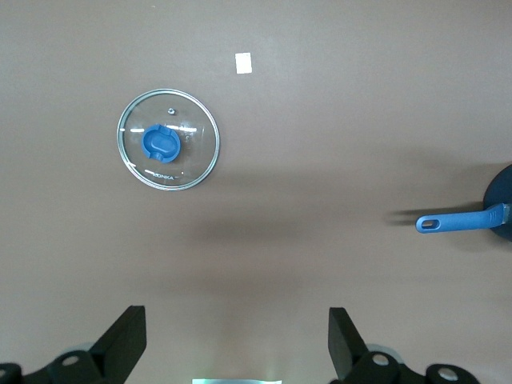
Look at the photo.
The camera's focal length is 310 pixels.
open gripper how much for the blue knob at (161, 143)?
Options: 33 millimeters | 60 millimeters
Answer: 60 millimeters
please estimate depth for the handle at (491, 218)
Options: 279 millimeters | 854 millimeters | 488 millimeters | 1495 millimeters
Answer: 488 millimeters
